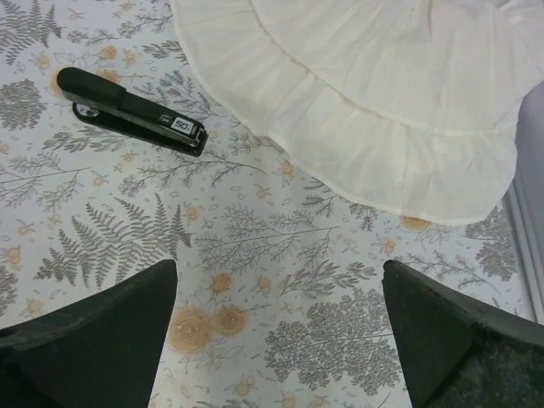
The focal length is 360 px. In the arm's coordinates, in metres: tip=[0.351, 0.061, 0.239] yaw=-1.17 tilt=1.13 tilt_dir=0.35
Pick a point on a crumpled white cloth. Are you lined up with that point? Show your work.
Crumpled white cloth: at (379, 91)
Going straight down, the gripper lands at: (261, 300)
Error right in the image ~ 0.124 m
Error up in the image ~ 0.222 m
Image right, in the arm's axes = (cos(yaw), sin(yaw)) = (cos(-1.17), sin(-1.17)) = (0.390, -0.921)
Image up, in the arm's axes = (-sin(yaw), cos(yaw)) = (0.921, 0.390)
Move = error right * image right + error up * image up = 0.124 * (0.390, -0.921) + 0.222 * (0.921, 0.390) = (0.253, -0.028) m
New position = tip + move = (0.351, 0.061) + (0.253, -0.028) = (0.604, 0.033) m
Distance to move = sqrt(0.253**2 + (-0.028)**2) = 0.255 m
Lined up (within 0.02 m)? 0.255 >= 0.02, so no
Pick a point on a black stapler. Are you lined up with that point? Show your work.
Black stapler: at (130, 112)
Going straight down, the gripper lands at: (261, 300)
Error right in the image ~ -0.136 m
Error up in the image ~ 0.182 m
Image right, in the arm's axes = (cos(yaw), sin(yaw)) = (cos(-1.17), sin(-1.17)) = (0.390, -0.921)
Image up, in the arm's axes = (-sin(yaw), cos(yaw)) = (0.921, 0.390)
Move = error right * image right + error up * image up = -0.136 * (0.390, -0.921) + 0.182 * (0.921, 0.390) = (0.115, 0.196) m
New position = tip + move = (0.351, 0.061) + (0.115, 0.196) = (0.466, 0.257) m
Distance to move = sqrt(0.115**2 + 0.196**2) = 0.227 m
Lined up (within 0.02 m)? 0.227 >= 0.02, so no
